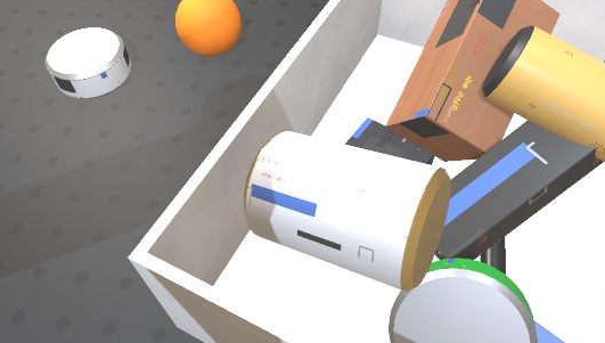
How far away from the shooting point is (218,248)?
1.176 feet

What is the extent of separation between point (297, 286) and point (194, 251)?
9.7 centimetres

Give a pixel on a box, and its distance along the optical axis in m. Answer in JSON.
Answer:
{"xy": [462, 68], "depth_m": 0.353}

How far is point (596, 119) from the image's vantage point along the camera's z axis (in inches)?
12.01

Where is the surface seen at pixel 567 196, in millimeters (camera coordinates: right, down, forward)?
(232, 23, 424)

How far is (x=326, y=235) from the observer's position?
265mm

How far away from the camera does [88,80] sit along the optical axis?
48.9cm

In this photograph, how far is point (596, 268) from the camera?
0.38 metres

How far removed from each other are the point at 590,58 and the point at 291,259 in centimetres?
25.3

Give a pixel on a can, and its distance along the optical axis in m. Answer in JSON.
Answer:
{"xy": [88, 63], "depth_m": 0.495}

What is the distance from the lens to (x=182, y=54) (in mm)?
554

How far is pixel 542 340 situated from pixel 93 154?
1.368 ft

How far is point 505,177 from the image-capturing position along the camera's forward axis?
0.33 metres

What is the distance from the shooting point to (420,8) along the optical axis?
1.684 ft

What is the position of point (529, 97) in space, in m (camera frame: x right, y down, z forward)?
(0.146, -0.047, 0.314)
